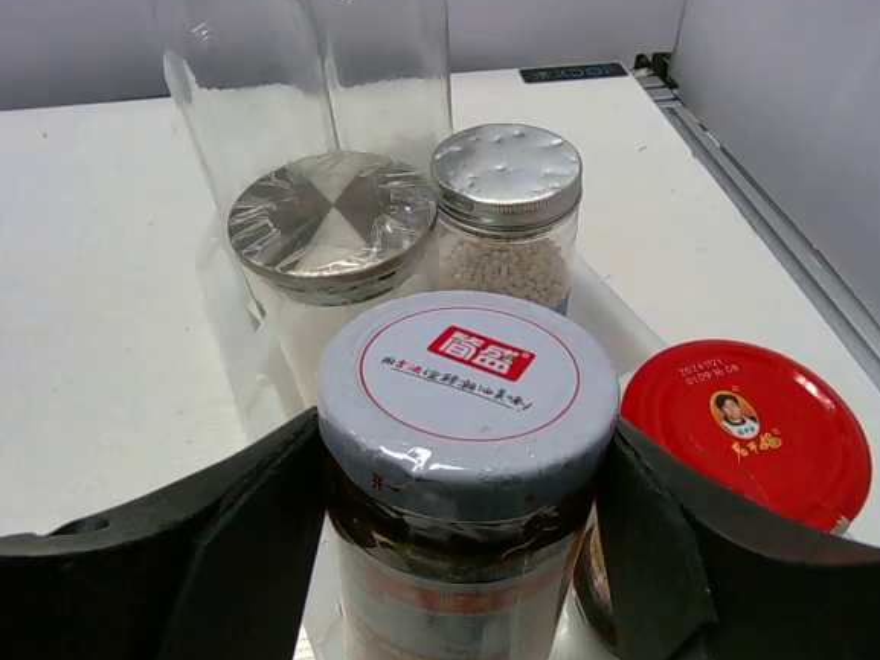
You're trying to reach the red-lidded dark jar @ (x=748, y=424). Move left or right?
Right.
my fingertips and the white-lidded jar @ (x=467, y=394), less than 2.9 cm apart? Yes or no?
No.
